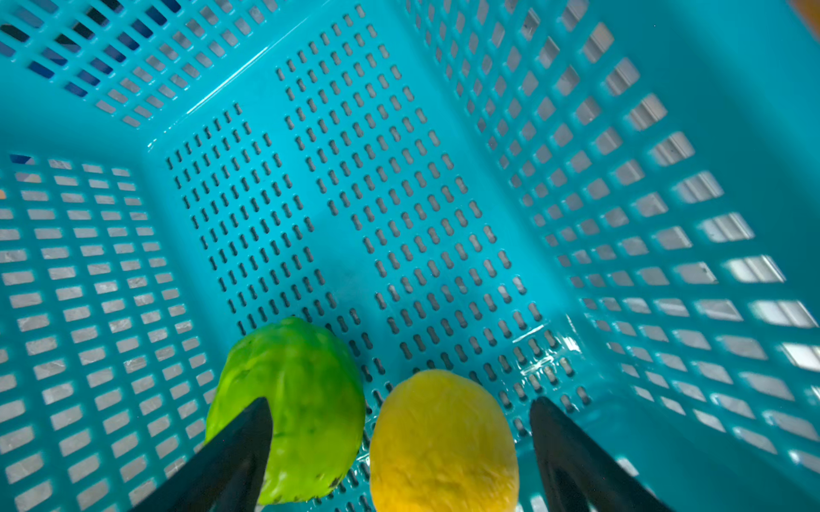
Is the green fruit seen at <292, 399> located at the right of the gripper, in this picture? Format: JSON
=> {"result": false}
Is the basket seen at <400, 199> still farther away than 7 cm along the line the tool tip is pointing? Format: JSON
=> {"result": true}
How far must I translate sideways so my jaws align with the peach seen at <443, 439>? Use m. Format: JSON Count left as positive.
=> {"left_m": -0.015}
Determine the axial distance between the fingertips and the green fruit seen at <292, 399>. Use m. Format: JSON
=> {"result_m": 0.015}
